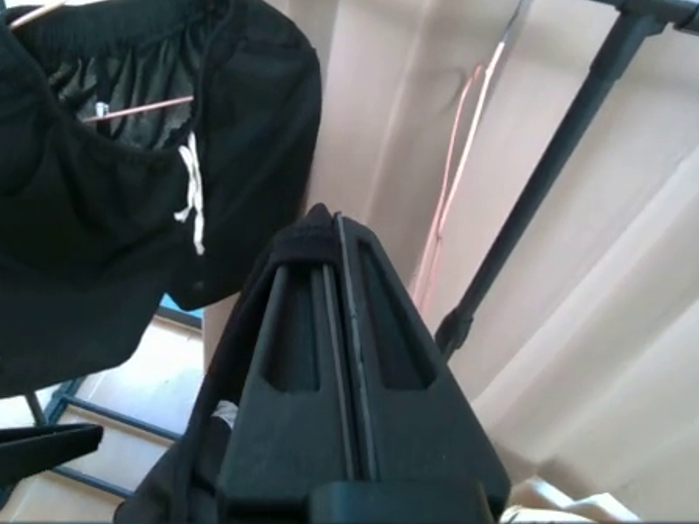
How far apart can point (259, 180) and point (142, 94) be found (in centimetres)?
20.2

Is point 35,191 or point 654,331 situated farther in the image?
point 654,331

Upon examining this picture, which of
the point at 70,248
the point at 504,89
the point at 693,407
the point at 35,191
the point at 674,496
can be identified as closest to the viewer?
the point at 35,191

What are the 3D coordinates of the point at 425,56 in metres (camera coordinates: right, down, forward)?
(0.103, -0.285, 0.710)

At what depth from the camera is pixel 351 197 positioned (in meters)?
0.885

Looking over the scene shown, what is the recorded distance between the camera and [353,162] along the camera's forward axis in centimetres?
82.6

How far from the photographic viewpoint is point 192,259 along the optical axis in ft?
2.318

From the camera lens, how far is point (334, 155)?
0.791 meters

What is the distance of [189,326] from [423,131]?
1042 mm

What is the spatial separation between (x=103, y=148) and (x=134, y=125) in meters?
0.077

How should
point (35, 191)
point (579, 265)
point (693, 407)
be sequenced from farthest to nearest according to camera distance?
point (693, 407) > point (579, 265) > point (35, 191)

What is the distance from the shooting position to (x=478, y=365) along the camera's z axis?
3.508 feet

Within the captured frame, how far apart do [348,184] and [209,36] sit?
0.391 m

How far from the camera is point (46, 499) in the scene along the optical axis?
3.564 ft

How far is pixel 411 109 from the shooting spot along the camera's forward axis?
0.767 m

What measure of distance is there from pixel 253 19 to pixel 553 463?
119.0 cm

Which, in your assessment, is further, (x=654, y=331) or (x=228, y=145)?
(x=654, y=331)

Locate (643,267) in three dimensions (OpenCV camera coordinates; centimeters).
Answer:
(44.2, 0.8, 81.5)

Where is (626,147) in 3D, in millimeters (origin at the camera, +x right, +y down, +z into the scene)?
(358, -150, 696)

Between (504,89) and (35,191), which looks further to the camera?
(504,89)

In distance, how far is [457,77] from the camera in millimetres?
690

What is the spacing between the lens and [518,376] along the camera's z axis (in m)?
1.050

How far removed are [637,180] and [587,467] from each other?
2.621 feet
